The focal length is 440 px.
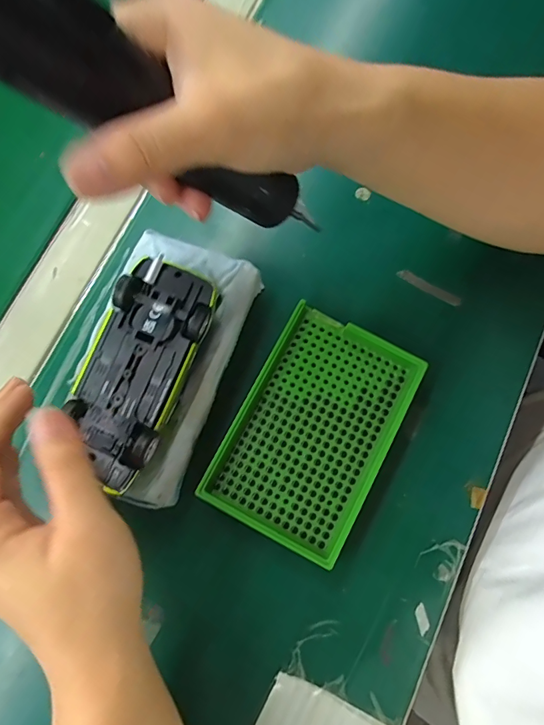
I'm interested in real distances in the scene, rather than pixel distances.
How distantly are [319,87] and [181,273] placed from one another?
124 mm

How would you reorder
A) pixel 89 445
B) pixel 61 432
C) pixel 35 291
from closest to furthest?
pixel 61 432, pixel 89 445, pixel 35 291

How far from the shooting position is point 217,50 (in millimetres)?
158

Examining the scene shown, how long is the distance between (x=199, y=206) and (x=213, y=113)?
0.063 metres

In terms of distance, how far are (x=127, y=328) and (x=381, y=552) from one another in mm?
206

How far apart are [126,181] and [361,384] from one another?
18.7cm

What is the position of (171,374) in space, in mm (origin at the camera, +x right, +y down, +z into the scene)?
(-55, 7, 242)

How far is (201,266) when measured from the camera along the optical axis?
0.911ft

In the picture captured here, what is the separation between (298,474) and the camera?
0.272 m

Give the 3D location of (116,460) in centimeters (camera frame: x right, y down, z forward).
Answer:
(-8.4, 5.3, 23.6)

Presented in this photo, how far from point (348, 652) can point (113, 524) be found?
17.1 cm

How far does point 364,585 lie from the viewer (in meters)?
0.271

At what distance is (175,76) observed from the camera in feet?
0.544

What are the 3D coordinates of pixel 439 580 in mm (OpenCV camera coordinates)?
(104, 135, 272)

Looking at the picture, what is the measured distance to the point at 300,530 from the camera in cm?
26.5

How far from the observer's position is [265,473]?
27.1 centimetres

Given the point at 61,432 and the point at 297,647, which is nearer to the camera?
the point at 61,432

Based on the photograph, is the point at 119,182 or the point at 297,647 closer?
the point at 119,182

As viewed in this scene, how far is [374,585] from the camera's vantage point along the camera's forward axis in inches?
10.69

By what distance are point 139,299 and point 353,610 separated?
8.89 inches

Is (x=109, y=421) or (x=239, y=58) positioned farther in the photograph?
(x=109, y=421)

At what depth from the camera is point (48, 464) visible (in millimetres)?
186

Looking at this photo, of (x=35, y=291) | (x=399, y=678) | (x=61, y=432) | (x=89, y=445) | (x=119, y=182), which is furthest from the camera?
(x=35, y=291)
